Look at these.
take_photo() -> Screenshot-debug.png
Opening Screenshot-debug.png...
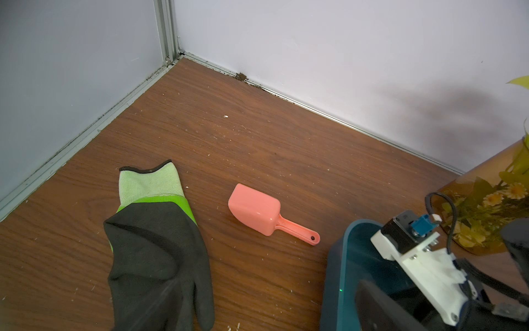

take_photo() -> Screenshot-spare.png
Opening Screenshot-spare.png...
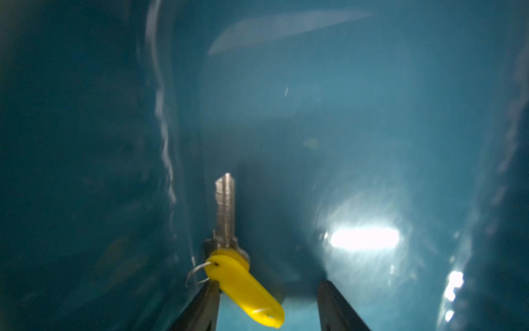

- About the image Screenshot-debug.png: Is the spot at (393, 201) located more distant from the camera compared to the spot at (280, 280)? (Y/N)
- Y
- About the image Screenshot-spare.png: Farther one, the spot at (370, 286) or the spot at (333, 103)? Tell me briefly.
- Looks like the spot at (370, 286).
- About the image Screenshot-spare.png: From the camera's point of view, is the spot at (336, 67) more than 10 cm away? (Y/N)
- N
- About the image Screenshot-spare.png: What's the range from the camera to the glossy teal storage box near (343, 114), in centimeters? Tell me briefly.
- Around 7.2 cm.
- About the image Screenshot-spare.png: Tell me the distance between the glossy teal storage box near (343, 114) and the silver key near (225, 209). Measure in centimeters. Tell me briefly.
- Estimated: 6.2 cm.
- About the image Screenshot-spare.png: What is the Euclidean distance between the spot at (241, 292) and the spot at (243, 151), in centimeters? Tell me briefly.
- They're about 6.0 cm apart.
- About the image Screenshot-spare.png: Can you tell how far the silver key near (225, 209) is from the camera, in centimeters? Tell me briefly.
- It's about 8.5 cm away.
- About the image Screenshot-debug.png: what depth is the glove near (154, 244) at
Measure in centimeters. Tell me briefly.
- 22.5 cm or so.
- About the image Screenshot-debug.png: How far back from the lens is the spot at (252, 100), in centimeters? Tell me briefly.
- Estimated at 45.4 cm.
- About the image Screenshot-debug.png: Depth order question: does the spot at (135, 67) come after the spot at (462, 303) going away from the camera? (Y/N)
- Y
